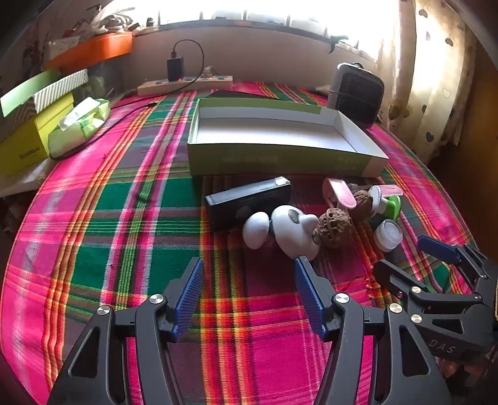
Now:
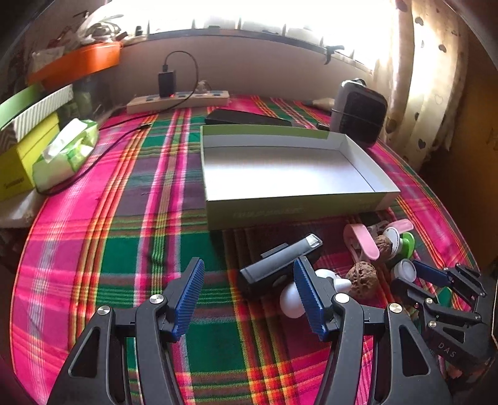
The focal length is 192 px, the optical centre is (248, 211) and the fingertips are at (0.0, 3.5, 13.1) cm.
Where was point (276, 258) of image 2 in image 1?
[242, 190]
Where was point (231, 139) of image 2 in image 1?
[226, 110]
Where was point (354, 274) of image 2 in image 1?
[324, 218]
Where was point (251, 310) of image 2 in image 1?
[216, 241]
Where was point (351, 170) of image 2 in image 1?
[341, 141]
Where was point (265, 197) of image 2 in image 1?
[242, 143]
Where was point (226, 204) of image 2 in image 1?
[206, 147]
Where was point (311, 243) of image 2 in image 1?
[279, 182]
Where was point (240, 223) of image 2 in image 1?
[220, 170]
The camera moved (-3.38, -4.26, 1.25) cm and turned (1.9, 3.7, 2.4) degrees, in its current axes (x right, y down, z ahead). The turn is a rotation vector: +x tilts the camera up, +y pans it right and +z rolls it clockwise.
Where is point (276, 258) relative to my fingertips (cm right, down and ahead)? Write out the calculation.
Same point in image 1: (242, 190)
Lens distortion: small
Without the rotation = (242, 190) rotated by (-1.9, -3.7, -2.4) degrees = (229, 197)
Disparity in y = 197 − 258 = -61 px
Pixels from centre = 197 − 211 = -14 px
Depth = (focal length × move down − pixels from centre × move ahead) ÷ disparity = (192 × (-4.26) − (-14) × 1.25) ÷ (-61) = (-817.92 − (-17.5)) ÷ (-61) = -800.42 ÷ (-61) = 13.1 cm
Right of the camera = (x − centre x) × depth ÷ focal length = (276 − 248) × 13.1 ÷ 192 = 1.9 cm
Down from the camera = (y − centre y) × depth ÷ focal length = (258 − 211) × 13.1 ÷ 192 = 3.2 cm
Offset = (right, down, depth) − fingertips = (1.9, 3.2, 13.1) − (0.0, 3.5, 13.1) = (1.9, -0.3, 0.0) cm
If I closed now, would that point be between the fingertips? yes
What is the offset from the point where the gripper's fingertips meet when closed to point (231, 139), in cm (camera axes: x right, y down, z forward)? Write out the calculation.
Same point in image 1: (226, 110)
Lens distortion: too large to triangulate
Estimated depth ≈ 25.7 cm
Right of the camera ≈ -2.4 cm
Down from the camera ≈ -10.2 cm
Offset = (right, down, depth) − fingertips = (-2.4, -10.2, 25.7) − (0.0, 3.5, 13.1) = (-2.4, -13.7, 12.6) cm
If I closed now, would that point be between the fingertips? no
